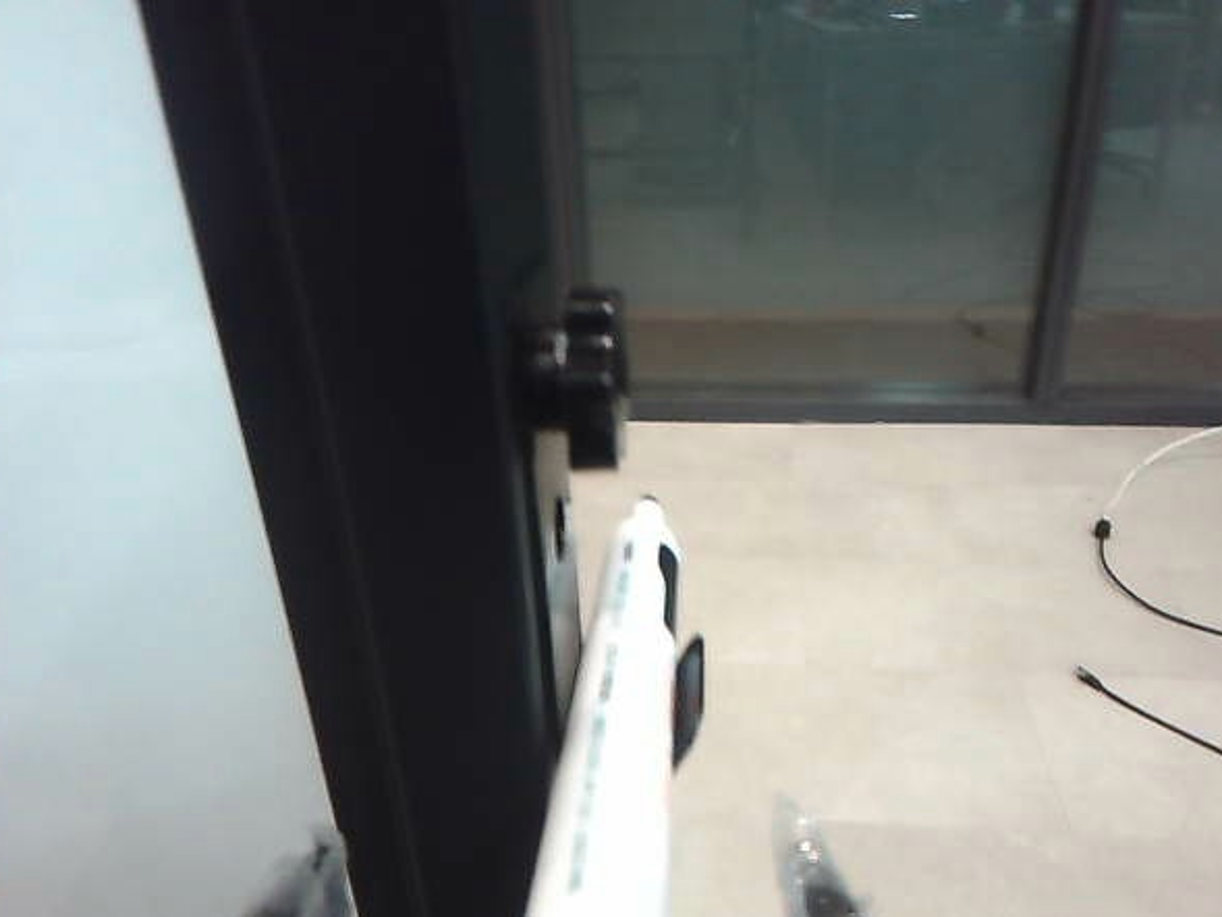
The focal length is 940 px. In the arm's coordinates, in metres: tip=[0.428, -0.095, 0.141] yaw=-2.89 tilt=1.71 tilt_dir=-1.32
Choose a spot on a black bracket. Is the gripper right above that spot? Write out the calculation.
Black bracket: at (579, 374)
Going straight down, the gripper lands at: (565, 893)
Offset right in the image: about 0.001 m
Offset up in the image: about 0.029 m
Image right, in the arm's axes = (cos(yaw), sin(yaw)) = (cos(-2.89), sin(-2.89)) = (-0.969, -0.249)
Image up, in the arm's axes = (-sin(yaw), cos(yaw)) = (0.249, -0.969)
Move = offset right * image right + offset up * image up = 0.001 * (-0.969, -0.249) + 0.029 * (0.249, -0.969) = (0.006, -0.028) m
Target = tip + move = (0.428, -0.095) + (0.006, -0.028) = (0.434, -0.123) m
Distance to move = sqrt(0.006^2 + (-0.028)^2) = 0.029 m
Lined up (within 0.02 m)? 0.029 >= 0.02, so no
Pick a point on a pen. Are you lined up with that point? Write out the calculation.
Pen: at (611, 766)
Going straight down, the gripper lands at: (565, 893)
Offset right in the image: about 0.004 m
Offset up in the image: about 0.019 m
Image right, in the arm's axes = (cos(yaw), sin(yaw)) = (cos(-2.89), sin(-2.89)) = (-0.969, -0.249)
Image up, in the arm's axes = (-sin(yaw), cos(yaw)) = (0.249, -0.969)
Move = offset right * image right + offset up * image up = 0.004 * (-0.969, -0.249) + 0.019 * (0.249, -0.969) = (0.001, -0.019) m
Target = tip + move = (0.428, -0.095) + (0.001, -0.019) = (0.429, -0.114) m
Distance to move = sqrt(0.001^2 + (-0.019)^2) = 0.019 m
Lined up (within 0.02 m)? 0.019 < 0.02, so yes
